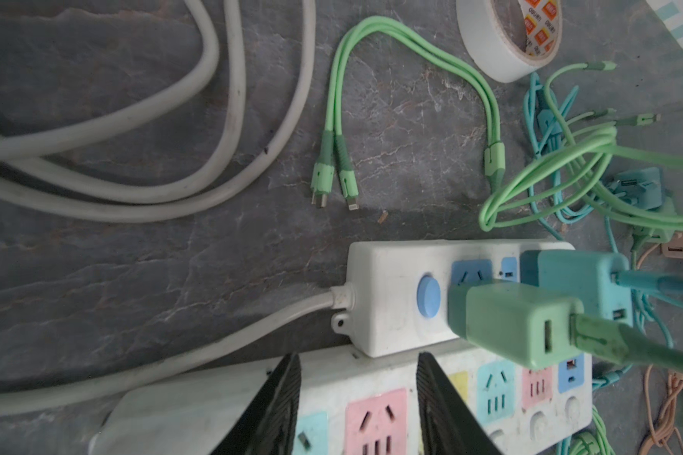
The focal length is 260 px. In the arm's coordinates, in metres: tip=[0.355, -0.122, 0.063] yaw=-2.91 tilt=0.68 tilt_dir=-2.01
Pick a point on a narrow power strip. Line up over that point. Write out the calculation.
Narrow power strip: at (171, 419)
Going straight down, the gripper lands at: (315, 327)
Offset right in the picture ~ -0.059 m
Offset up in the picture ~ -0.012 m
Picture right, in the arm's axes = (cos(yaw), sin(yaw)) = (cos(-2.91), sin(-2.91)) = (-0.973, -0.230)
Picture up, in the arm's axes = (-sin(yaw), cos(yaw)) = (0.230, -0.973)
Move = offset right * picture right + offset up * picture up = -0.059 * (-0.973, -0.230) + (-0.012) * (0.230, -0.973) = (0.055, 0.025) m
Goal = tip + move = (0.355, -0.122) + (0.055, 0.025) = (0.410, -0.097) m
Length of the move = sqrt(0.055**2 + 0.025**2) = 0.060 m
Already lined up (within 0.02 m)? 0.060 >= 0.02, so no
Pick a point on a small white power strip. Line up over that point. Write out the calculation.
Small white power strip: at (386, 324)
Going straight down, the gripper lands at: (315, 327)
Offset right in the picture ~ 0.026 m
Offset up in the picture ~ 0.005 m
Picture right, in the arm's axes = (cos(yaw), sin(yaw)) = (cos(-2.91), sin(-2.91)) = (-0.973, -0.230)
Picture up, in the arm's axes = (-sin(yaw), cos(yaw)) = (0.230, -0.973)
Move = offset right * picture right + offset up * picture up = 0.026 * (-0.973, -0.230) + 0.005 * (0.230, -0.973) = (-0.024, -0.011) m
Goal = tip + move = (0.355, -0.122) + (-0.024, -0.011) = (0.331, -0.133) m
Length of the move = sqrt((-0.024)**2 + (-0.011)**2) = 0.026 m
Already lined up (within 0.02 m)? 0.026 >= 0.02, so no
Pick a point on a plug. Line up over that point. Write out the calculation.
Plug: at (322, 179)
Going straight down, the gripper lands at: (315, 327)
Offset right in the picture ~ -0.003 m
Offset up in the picture ~ 0.072 m
Picture right, in the arm's axes = (cos(yaw), sin(yaw)) = (cos(-2.91), sin(-2.91)) = (-0.973, -0.230)
Picture up, in the arm's axes = (-sin(yaw), cos(yaw)) = (0.230, -0.973)
Move = offset right * picture right + offset up * picture up = -0.003 * (-0.973, -0.230) + 0.072 * (0.230, -0.973) = (0.019, -0.069) m
Goal = tip + move = (0.355, -0.122) + (0.019, -0.069) = (0.374, -0.191) m
Length of the move = sqrt(0.019**2 + (-0.069)**2) = 0.072 m
Already lined up (within 0.02 m)? 0.072 >= 0.02, so no
